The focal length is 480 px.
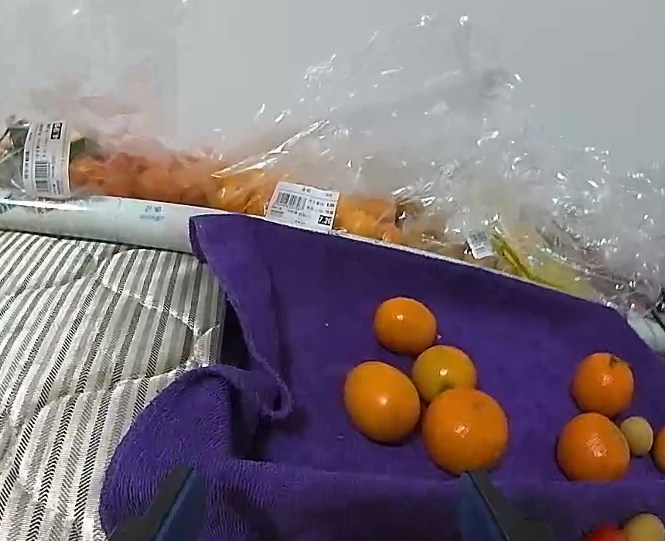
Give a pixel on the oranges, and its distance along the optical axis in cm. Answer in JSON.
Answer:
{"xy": [462, 430], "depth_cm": 18.9}

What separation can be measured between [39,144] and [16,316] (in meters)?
0.128

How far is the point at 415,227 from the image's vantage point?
1.341ft

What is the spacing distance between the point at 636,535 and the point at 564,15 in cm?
51.0

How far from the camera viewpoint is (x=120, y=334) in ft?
0.766

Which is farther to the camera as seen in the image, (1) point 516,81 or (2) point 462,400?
(1) point 516,81

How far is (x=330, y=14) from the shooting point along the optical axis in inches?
16.20

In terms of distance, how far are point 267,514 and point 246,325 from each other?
0.092 meters

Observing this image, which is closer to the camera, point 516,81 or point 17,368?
point 17,368

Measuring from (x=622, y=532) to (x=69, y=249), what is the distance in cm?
37.3

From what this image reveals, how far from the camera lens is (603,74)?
1.550ft

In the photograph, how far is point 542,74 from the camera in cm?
46.6

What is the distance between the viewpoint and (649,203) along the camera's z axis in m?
0.391

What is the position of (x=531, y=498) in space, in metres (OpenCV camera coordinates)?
(0.077, 0.084, 0.154)

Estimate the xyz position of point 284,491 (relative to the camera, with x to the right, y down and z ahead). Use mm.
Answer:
(-15, 67, 135)

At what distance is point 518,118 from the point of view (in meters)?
0.460

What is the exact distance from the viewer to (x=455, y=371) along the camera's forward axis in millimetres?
227

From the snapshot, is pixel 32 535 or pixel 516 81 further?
pixel 516 81
